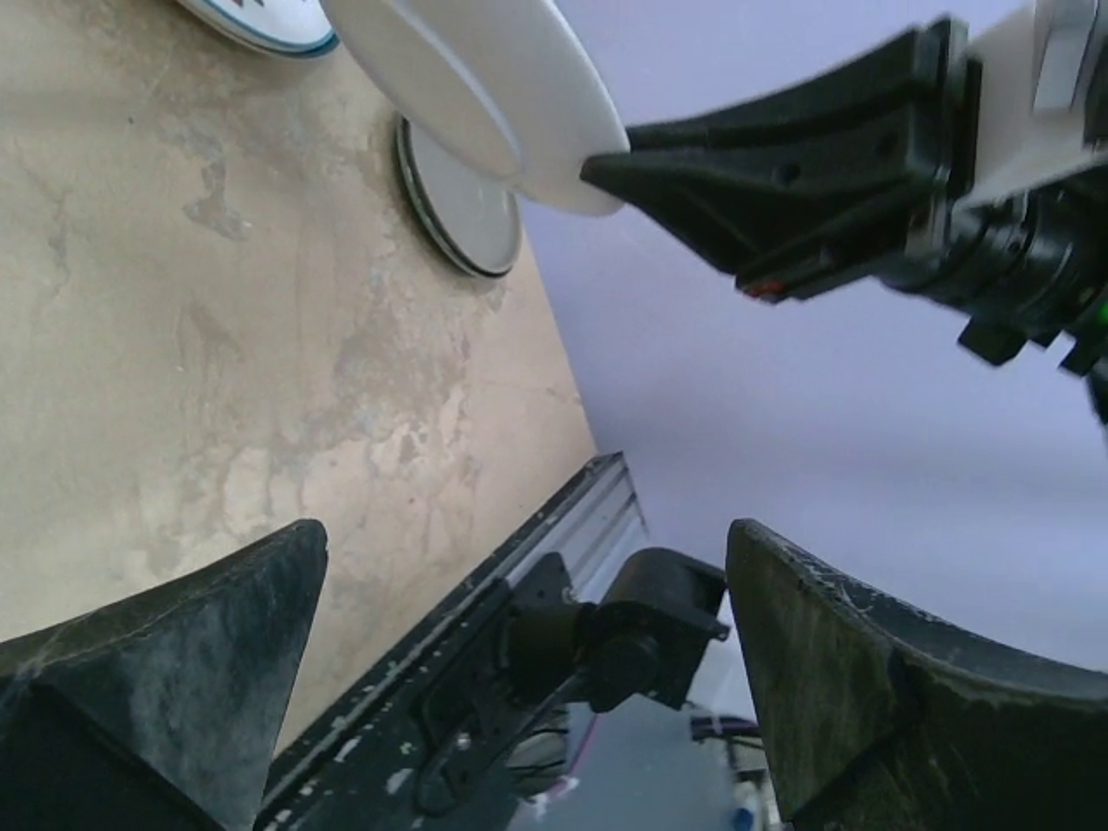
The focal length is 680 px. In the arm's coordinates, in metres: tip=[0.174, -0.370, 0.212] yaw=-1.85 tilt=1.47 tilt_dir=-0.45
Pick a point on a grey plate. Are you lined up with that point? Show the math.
Grey plate: at (468, 212)
Spot straight below the gripper: (36, 639)
Offset right in the picture ≈ 0.168 m
Offset up in the picture ≈ 0.359 m
Picture right, in the arm's axes = (cos(yaw), sin(yaw)) = (cos(-1.85), sin(-1.85)) = (-0.276, -0.961)
Picture up, in the arm's axes = (-sin(yaw), cos(yaw)) = (0.961, -0.276)
Move = offset right × picture right + offset up × picture up = 0.168 × (-0.276, -0.961) + 0.359 × (0.961, -0.276) = (0.299, -0.261) m
Target = tip + move = (0.174, -0.370) + (0.299, -0.261) = (0.473, -0.631) m
Length of the move = √(0.299² + (-0.261)²) = 0.397 m
Lined up (within 0.02 m)? 0.397 ≥ 0.02, so no
